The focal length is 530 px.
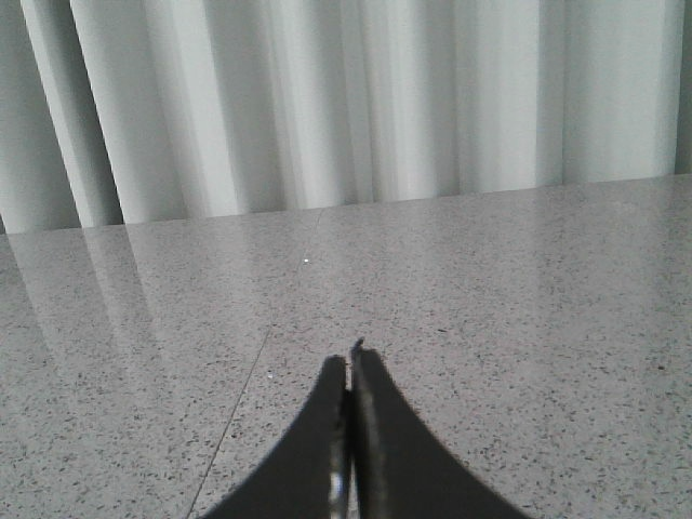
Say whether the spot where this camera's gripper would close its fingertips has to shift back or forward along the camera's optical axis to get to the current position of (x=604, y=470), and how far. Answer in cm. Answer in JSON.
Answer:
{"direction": "forward", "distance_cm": 11.4}

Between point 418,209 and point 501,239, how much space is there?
0.492ft

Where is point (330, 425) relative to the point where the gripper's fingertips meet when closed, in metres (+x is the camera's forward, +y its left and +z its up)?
(-0.033, 0.005, 0.004)

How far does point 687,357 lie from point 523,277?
0.454 ft

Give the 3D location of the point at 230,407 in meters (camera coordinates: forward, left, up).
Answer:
(0.301, 0.063, -0.090)

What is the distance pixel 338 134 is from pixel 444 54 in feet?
0.523

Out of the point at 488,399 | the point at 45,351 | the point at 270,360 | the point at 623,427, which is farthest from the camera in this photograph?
the point at 45,351

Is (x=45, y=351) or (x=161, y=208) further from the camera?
(x=161, y=208)

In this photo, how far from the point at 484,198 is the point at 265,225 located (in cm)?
27.3

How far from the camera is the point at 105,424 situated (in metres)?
0.300

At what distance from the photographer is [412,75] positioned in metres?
0.635

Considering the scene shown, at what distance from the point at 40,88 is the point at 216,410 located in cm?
62.0

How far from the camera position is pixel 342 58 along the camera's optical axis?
25.76 inches

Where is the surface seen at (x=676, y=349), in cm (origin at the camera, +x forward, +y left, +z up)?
(30.9, -19.2, -5.9)

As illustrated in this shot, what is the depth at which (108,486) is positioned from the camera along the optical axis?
254mm

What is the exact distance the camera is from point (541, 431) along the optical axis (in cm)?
25.7

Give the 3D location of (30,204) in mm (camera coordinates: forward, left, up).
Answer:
(752, 437, 59)

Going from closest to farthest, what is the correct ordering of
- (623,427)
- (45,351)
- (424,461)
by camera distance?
(424,461) → (623,427) → (45,351)

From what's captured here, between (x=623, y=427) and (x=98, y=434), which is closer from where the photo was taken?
(x=623, y=427)

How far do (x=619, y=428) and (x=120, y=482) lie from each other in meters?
0.237

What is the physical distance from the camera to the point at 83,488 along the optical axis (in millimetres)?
254

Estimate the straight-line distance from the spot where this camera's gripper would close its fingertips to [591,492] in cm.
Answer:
15.9

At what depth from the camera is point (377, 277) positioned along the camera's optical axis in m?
0.457

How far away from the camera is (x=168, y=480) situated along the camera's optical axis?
0.830 ft

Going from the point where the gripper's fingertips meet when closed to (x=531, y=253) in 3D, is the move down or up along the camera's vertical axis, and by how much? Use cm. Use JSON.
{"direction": "up", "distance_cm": 2.6}

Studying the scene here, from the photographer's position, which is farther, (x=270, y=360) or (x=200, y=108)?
(x=200, y=108)

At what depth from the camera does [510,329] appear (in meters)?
0.350
